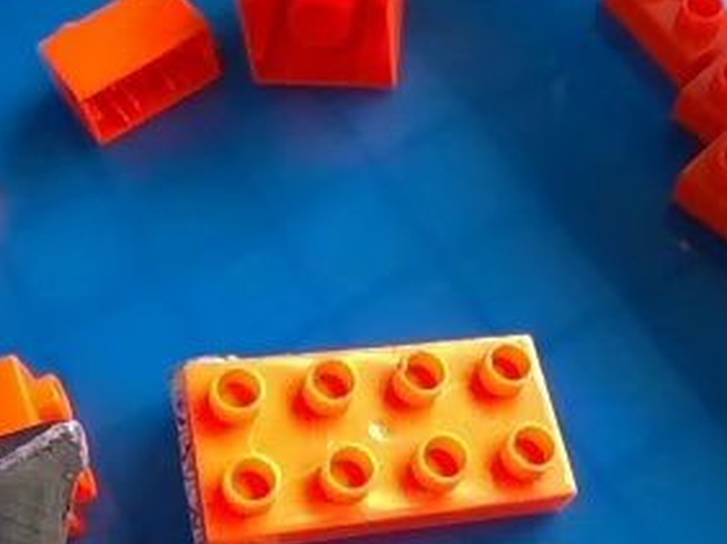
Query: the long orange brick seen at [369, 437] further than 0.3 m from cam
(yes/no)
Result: no
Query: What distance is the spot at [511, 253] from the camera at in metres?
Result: 0.199 m
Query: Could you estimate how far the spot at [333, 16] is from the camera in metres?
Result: 0.205 m
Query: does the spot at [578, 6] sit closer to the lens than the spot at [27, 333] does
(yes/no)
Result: no
